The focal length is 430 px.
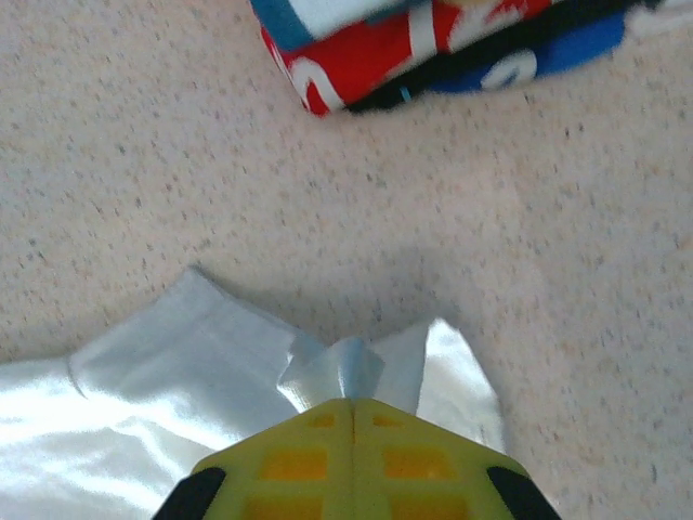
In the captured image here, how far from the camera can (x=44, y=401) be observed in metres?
0.240

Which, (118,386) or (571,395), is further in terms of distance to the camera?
(118,386)

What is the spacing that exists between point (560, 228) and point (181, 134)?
0.206 metres

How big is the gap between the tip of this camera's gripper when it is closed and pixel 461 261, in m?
0.138

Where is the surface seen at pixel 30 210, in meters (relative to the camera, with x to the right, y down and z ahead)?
(-0.187, -0.032, 0.248)

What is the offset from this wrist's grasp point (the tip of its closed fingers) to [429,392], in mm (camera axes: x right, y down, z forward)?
(40, 30, 122)

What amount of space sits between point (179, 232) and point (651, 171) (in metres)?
0.243

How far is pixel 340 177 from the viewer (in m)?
0.222

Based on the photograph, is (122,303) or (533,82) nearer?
(533,82)

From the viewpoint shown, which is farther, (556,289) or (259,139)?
(259,139)

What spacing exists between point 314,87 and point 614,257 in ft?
0.537

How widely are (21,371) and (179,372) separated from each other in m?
0.102

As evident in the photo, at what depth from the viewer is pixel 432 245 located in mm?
216

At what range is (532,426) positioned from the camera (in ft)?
0.689

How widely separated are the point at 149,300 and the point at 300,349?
92mm

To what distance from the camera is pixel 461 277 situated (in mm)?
214

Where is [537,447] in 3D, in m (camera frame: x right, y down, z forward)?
(0.095, 0.092, 0.210)

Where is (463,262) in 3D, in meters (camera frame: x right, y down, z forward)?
(0.058, -0.001, 0.214)

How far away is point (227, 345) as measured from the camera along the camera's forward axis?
23.0 cm

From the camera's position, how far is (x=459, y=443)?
0.071m

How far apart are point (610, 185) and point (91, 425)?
0.306 metres

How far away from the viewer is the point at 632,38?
7.94 inches

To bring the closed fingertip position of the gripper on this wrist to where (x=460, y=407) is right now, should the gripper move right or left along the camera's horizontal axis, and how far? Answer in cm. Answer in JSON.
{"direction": "right", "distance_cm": 5.5}

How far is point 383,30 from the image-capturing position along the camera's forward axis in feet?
0.535

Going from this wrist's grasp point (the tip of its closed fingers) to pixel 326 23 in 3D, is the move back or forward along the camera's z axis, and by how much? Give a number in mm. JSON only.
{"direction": "forward", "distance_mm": 61}
